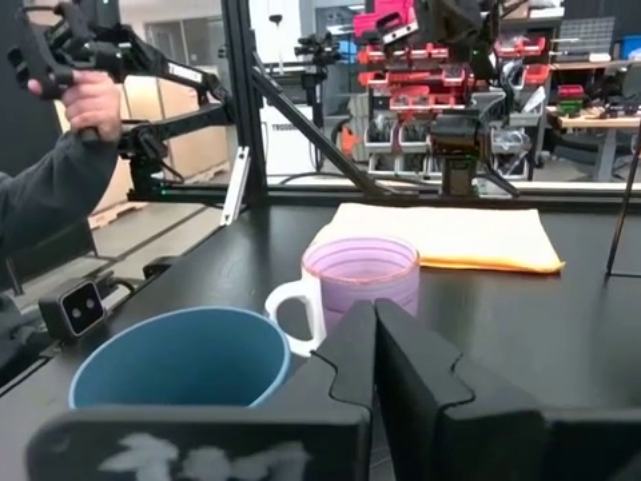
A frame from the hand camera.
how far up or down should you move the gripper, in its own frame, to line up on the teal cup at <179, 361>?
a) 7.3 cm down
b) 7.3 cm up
a) 7.3 cm down
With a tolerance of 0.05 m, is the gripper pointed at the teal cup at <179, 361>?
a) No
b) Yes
a) No
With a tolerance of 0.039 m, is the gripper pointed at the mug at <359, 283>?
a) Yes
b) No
b) No
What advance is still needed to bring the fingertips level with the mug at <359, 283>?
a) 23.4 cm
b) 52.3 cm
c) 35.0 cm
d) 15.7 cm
d) 15.7 cm
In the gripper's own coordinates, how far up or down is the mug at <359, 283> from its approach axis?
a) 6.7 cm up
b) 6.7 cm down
b) 6.7 cm down
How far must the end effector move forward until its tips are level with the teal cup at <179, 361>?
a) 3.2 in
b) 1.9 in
a) 3.2 in
